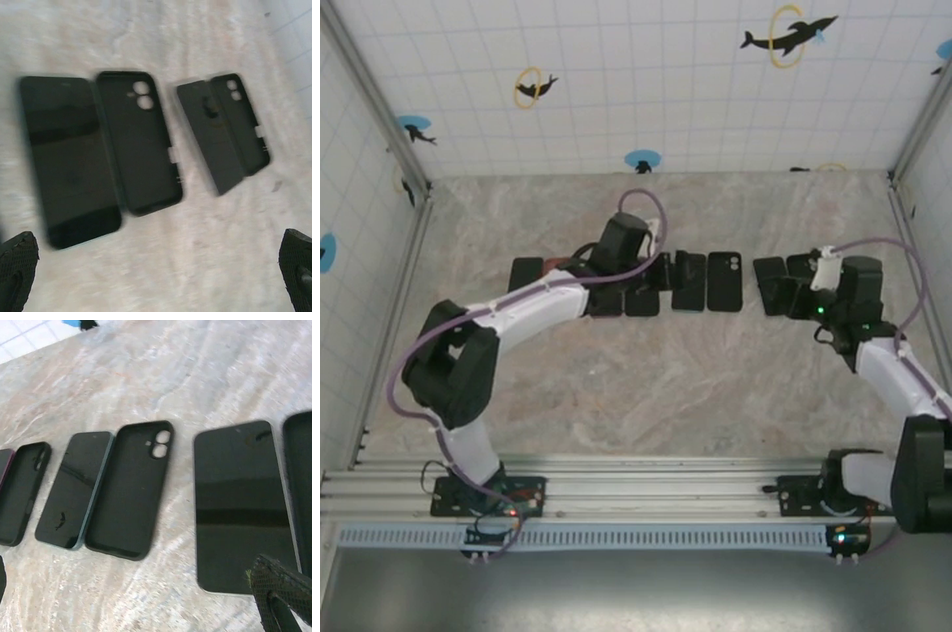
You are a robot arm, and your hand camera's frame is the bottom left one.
Input: Would moving the gripper 370 mm in its pointing direction leave it still before the empty case near (131,489)? (yes/no)
Output: no
Input: Q: lateral offset of the empty case near (131,489) from the end effector's fingertips.
Output: right: 4 mm
Input: What side-to-side motion aligns the claw with the bare phone near (241,505)?
Output: right: 91 mm
Input: How far forward, along the gripper's axis, is the bare phone near (241,505) from the tips of the jaws?
Output: 104 mm
